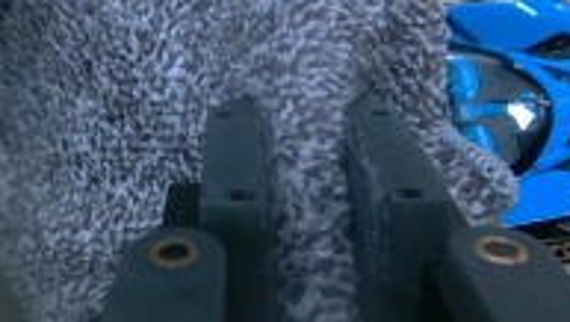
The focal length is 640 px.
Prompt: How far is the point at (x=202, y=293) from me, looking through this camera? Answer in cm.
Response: 6.1

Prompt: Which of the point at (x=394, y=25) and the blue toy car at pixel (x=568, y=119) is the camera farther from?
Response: blue toy car at pixel (x=568, y=119)

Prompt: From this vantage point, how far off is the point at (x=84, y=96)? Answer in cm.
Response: 10.2

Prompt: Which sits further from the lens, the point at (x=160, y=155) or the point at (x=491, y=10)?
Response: point at (x=491, y=10)

